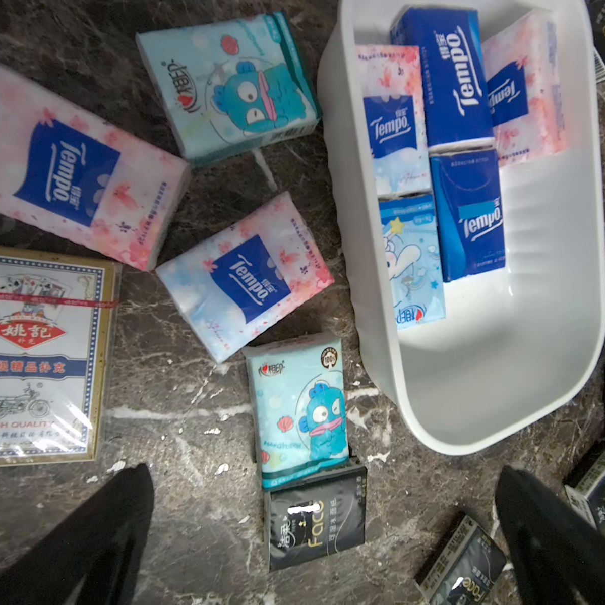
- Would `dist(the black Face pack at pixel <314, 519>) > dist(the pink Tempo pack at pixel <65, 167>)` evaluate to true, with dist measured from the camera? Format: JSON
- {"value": "yes"}
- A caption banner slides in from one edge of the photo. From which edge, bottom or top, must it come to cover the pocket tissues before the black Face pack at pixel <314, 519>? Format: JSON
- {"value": "top"}
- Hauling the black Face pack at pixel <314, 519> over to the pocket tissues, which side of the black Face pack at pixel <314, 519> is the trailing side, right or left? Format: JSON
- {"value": "left"}
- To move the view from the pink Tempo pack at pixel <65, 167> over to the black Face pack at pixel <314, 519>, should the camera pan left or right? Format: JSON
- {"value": "right"}
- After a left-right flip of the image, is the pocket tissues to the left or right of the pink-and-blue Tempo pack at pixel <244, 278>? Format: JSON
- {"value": "left"}
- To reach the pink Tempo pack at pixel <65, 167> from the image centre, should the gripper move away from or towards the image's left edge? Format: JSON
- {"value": "towards"}
